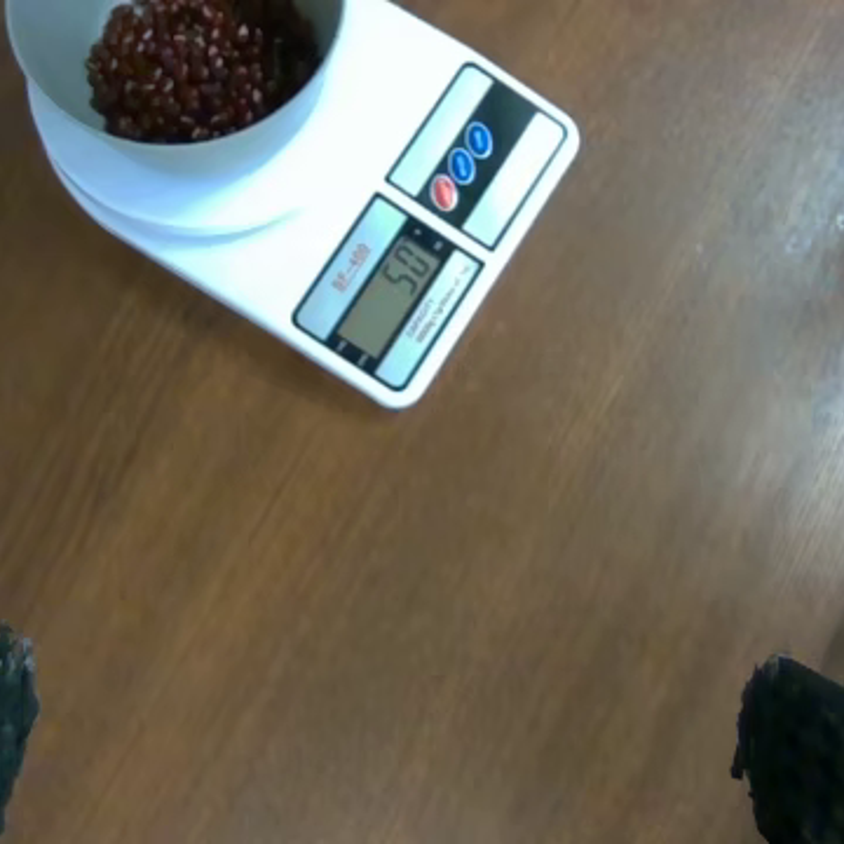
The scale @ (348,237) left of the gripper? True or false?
true

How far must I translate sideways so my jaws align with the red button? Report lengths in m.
right by 0.018

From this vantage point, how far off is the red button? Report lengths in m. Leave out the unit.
0.328

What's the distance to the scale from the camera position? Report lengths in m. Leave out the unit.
0.320

